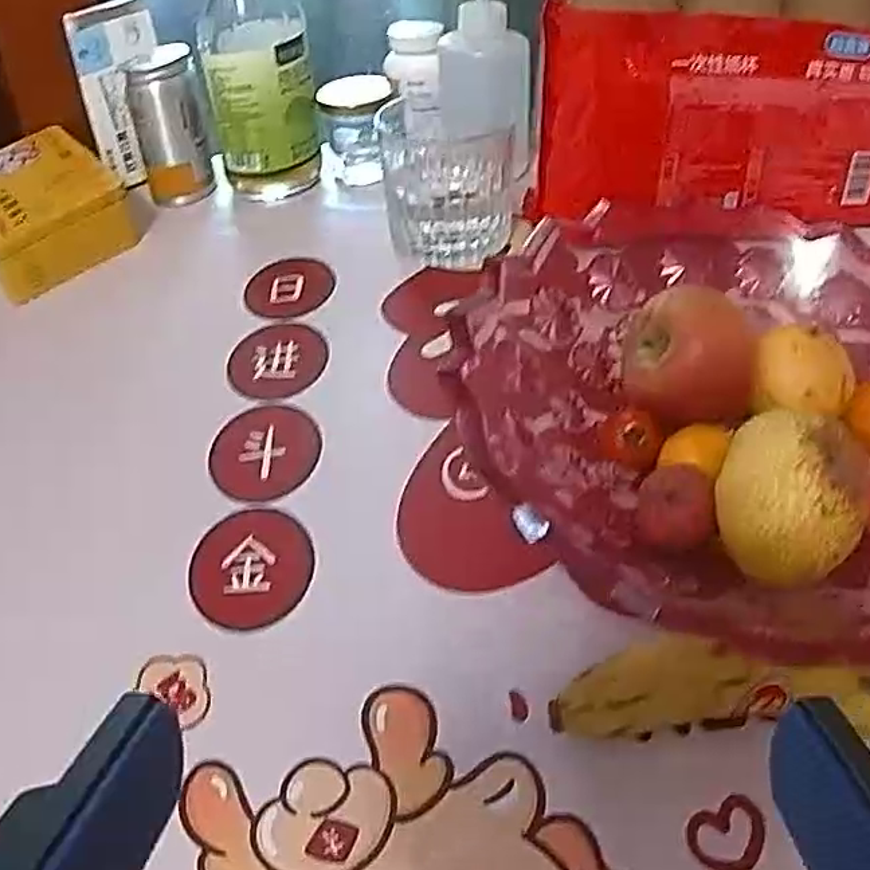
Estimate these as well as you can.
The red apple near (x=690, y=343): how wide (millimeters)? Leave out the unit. 59
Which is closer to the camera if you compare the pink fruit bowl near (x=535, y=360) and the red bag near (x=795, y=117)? pink fruit bowl
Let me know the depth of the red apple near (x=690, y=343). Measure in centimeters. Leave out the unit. 34.1
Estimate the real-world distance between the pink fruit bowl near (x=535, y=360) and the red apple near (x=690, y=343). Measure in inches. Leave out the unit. 2.7
